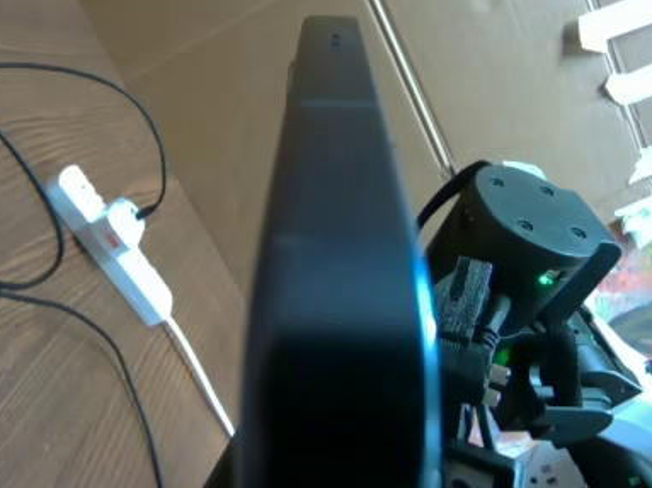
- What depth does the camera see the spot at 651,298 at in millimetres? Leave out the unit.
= 1052
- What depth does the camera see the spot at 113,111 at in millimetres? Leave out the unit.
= 840
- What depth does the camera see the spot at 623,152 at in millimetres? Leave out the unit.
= 971
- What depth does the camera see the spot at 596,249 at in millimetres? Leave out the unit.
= 227
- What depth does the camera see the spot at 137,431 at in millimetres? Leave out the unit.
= 538
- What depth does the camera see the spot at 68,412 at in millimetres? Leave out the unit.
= 457
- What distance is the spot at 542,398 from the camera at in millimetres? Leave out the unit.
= 268
